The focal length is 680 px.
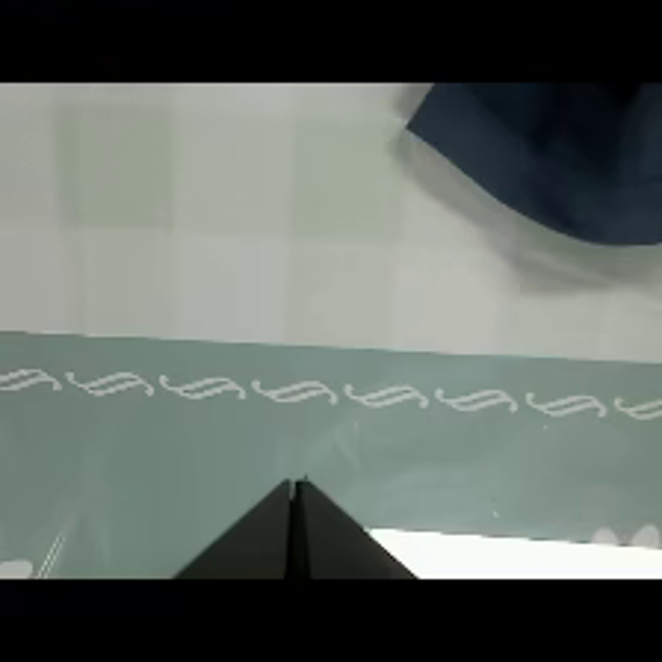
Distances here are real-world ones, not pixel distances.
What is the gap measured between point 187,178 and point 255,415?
0.327 ft

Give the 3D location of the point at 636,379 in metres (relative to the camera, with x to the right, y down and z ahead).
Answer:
(0.144, 0.005, 0.280)

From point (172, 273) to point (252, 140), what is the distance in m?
0.06

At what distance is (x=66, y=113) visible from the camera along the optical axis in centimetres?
23.6

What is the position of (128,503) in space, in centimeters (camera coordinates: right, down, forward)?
(-7.0, 6.0, 29.9)

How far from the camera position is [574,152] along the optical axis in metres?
0.24

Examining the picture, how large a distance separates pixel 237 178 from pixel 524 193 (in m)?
0.10

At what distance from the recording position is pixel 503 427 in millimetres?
288

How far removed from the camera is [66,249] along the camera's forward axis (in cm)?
25.5

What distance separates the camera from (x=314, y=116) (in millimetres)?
238

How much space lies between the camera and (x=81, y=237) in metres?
0.25

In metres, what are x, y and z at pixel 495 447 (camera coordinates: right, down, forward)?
(0.089, 0.034, 0.291)

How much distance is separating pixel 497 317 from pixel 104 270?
0.508ft

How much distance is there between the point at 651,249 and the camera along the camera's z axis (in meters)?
0.26

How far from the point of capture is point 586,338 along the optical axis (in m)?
0.27

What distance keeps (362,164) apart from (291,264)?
0.04 meters

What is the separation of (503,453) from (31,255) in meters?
0.21

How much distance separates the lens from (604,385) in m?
0.28
